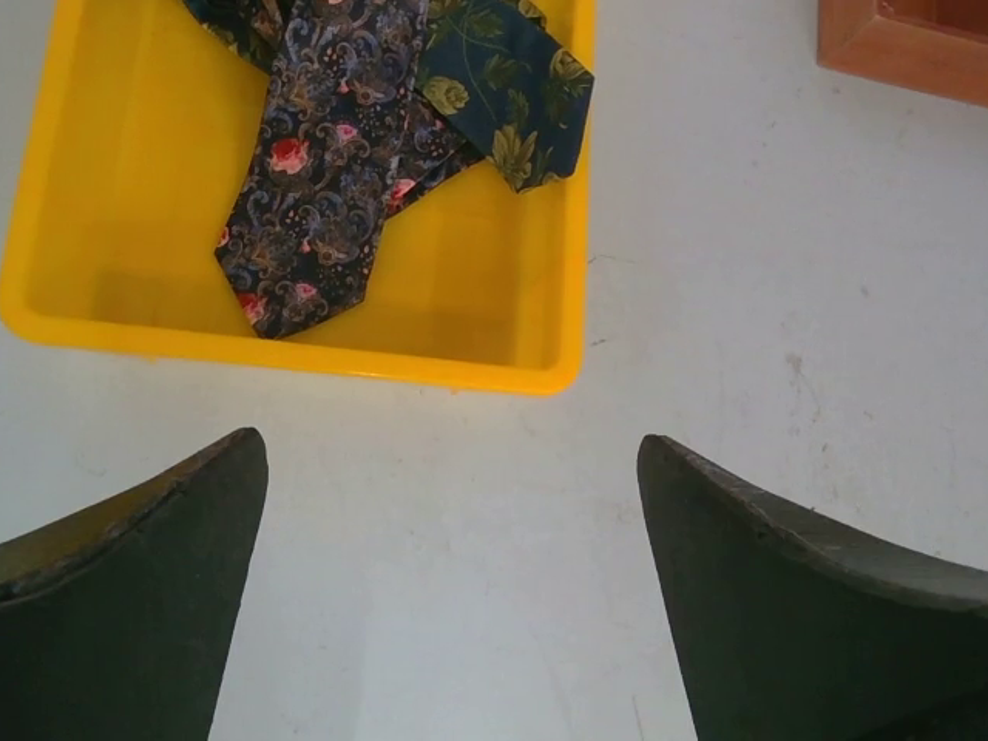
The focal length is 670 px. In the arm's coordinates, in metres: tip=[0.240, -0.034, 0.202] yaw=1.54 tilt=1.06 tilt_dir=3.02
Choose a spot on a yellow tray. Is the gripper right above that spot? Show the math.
Yellow tray: at (468, 320)
Where the gripper would land: (387, 472)
Gap right in the image ≈ 0.043 m
Gap up in the image ≈ 0.080 m
Image right, in the arm's axes = (cos(yaw), sin(yaw)) = (cos(1.54), sin(1.54)) = (0.031, 1.000)
Image up, in the arm's axes = (-sin(yaw), cos(yaw)) = (-1.000, 0.031)
Move = gap right × image right + gap up × image up = 0.043 × (0.031, 1.000) + 0.080 × (-1.000, 0.031) = (-0.079, 0.045) m
Goal = tip + move = (0.240, -0.034) + (-0.079, 0.045) = (0.161, 0.011) m
Distance to move = √((-0.079)² + 0.045²) = 0.091 m
Lined up (within 0.02 m)? 0.091 ≥ 0.02, so no
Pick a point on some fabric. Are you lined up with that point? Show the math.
Fabric: at (300, 240)
Where the gripper would land: (387, 472)
Gap right in the image ≈ -0.047 m
Gap up in the image ≈ 0.118 m
Image right, in the arm's axes = (cos(yaw), sin(yaw)) = (cos(1.54), sin(1.54)) = (0.031, 1.000)
Image up, in the arm's axes = (-sin(yaw), cos(yaw)) = (-1.000, 0.031)
Move = gap right × image right + gap up × image up = -0.047 × (0.031, 1.000) + 0.118 × (-1.000, 0.031) = (-0.119, -0.043) m
Goal = tip + move = (0.240, -0.034) + (-0.119, -0.043) = (0.121, -0.077) m
Distance to move = √((-0.119)² + (-0.043)²) = 0.127 m
Lined up (within 0.02 m)? 0.127 ≥ 0.02, so no
